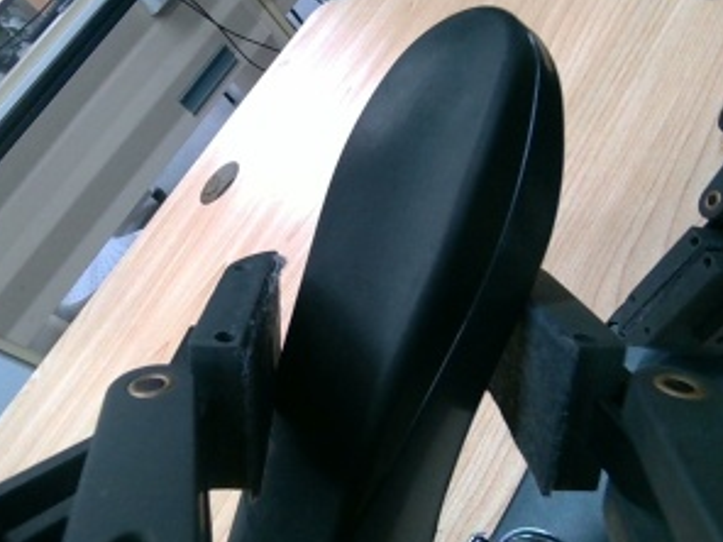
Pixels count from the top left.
### Tell me if point x=572, y=137 is beyond 60 centimetres from the camera. (yes/no)
no

### So which is further, point x=374, y=323 or point x=54, y=323?
point x=54, y=323

### Which is closest to the camera between point x=614, y=169 and point x=533, y=196?
point x=533, y=196

### Camera-to-point x=365, y=279 range, in centimeters?
around 8.0 centimetres

### Give me the depth of point x=392, y=279. [centimeters]
around 7.6 centimetres

